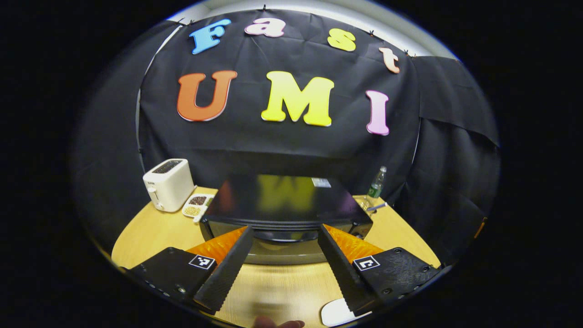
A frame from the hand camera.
the door handle @ (284, 235) camera distance: 20 centimetres
sensor-to-black electric oven @ (282, 200) distance: 28 centimetres
measured depth of the white toaster @ (167, 183): 33 centimetres
est. distance the black electric oven @ (282, 200) to the surface at (273, 171): 41 centimetres
measured depth of the surface at (251, 146): 63 centimetres
true distance the door handle @ (284, 235) to the white toaster @ (167, 183): 39 centimetres
the surface at (377, 228) depth estimate: 42 centimetres
lens-to-surface at (273, 171) distance: 68 centimetres
